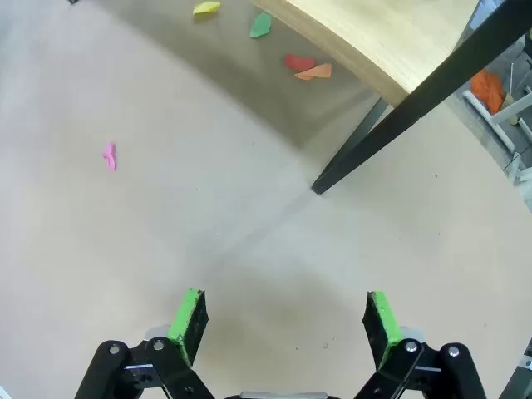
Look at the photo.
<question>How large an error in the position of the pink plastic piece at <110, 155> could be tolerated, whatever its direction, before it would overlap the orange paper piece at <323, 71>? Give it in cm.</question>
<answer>18.9 cm</answer>
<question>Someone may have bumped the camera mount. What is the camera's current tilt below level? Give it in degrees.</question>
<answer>78°</answer>
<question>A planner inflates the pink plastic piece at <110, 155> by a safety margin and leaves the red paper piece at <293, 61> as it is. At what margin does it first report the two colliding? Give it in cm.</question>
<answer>18.6 cm</answer>
